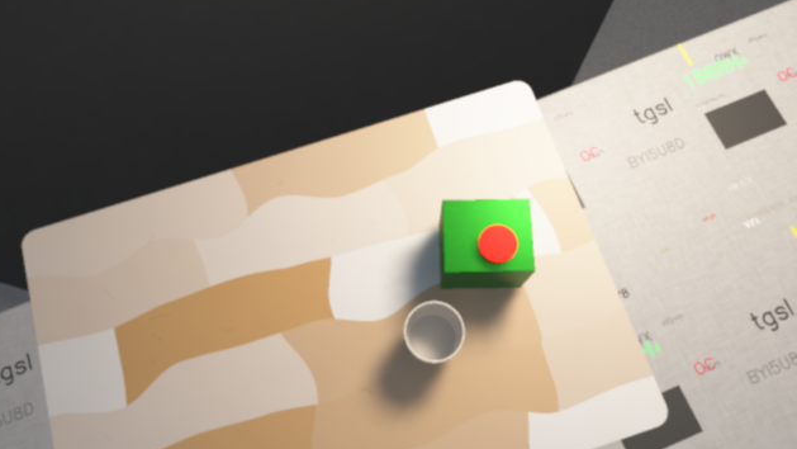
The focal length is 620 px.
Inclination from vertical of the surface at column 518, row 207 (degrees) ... 90
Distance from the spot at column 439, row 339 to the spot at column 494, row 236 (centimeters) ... 10.8
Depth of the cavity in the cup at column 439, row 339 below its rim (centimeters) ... 4.7
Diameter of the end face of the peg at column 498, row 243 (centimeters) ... 3.0
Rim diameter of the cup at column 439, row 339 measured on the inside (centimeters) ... 4.5
